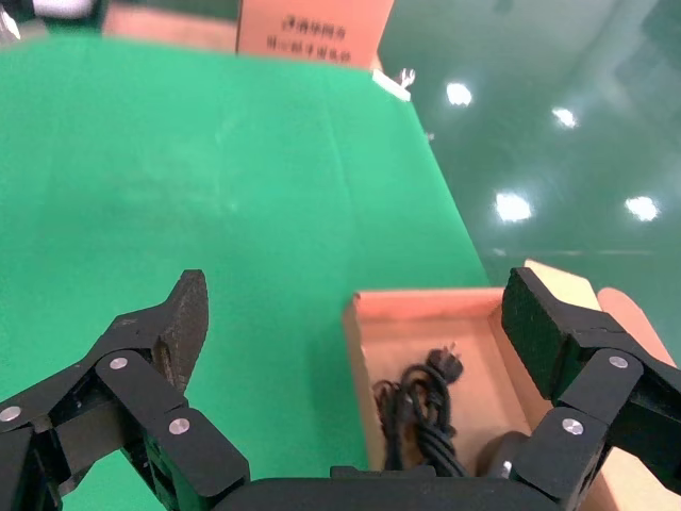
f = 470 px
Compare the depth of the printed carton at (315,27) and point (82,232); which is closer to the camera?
Point (82,232)

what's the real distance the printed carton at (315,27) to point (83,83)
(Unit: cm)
~96.0 cm

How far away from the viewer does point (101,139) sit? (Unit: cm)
~53.7 cm

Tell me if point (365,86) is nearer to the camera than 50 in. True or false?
True

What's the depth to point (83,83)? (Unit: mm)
~588 mm

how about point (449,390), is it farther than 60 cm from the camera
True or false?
False

